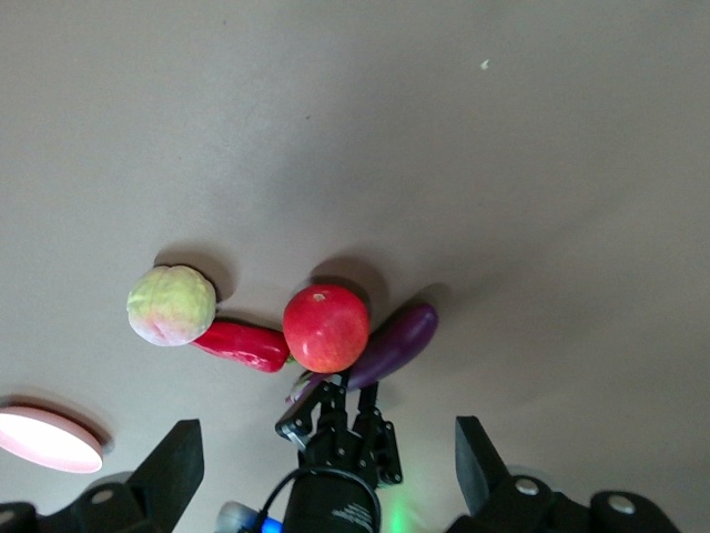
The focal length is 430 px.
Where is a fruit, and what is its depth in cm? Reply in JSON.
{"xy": [326, 321], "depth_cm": 34.8}
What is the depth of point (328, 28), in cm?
25.7
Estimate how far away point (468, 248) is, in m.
0.347
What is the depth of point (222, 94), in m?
0.293
